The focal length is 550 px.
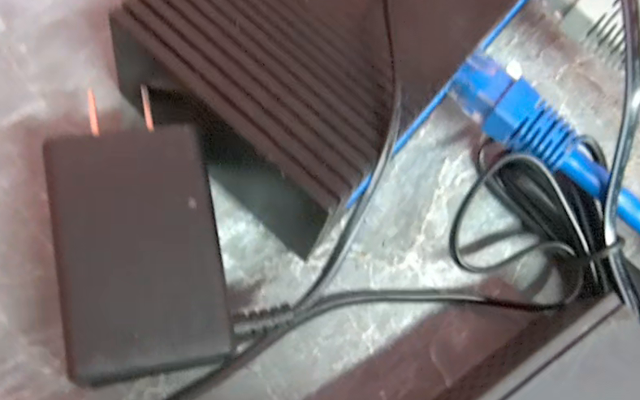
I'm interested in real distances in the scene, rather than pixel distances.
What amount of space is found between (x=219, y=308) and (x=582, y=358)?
83 millimetres

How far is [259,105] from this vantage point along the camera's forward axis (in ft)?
0.41

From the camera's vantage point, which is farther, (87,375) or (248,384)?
(248,384)

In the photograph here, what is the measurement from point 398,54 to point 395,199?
0.126 ft

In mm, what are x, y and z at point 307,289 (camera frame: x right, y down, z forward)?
(-4, 23, 144)

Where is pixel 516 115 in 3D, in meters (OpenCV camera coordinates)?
(0.049, -0.019, 0.152)

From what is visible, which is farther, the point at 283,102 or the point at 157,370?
the point at 283,102

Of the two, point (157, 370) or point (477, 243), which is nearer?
point (157, 370)

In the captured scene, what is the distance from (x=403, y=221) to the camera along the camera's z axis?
15.9cm

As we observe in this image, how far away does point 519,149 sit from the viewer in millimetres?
155

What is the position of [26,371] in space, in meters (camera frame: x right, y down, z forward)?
(-0.069, 0.037, 0.118)

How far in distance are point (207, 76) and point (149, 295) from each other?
4.7 centimetres

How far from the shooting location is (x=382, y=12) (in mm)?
144

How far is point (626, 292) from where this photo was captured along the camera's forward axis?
15.0cm

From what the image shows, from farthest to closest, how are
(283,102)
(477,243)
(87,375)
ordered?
(477,243)
(283,102)
(87,375)

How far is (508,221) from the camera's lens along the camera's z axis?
168mm

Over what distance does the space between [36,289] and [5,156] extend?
0.111 feet

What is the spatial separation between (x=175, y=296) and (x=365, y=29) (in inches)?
2.95

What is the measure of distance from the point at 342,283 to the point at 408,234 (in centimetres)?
2.4

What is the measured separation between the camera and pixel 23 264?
12.7cm

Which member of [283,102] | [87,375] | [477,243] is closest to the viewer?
[87,375]

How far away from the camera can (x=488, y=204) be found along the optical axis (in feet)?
0.55

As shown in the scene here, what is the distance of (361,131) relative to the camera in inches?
5.07
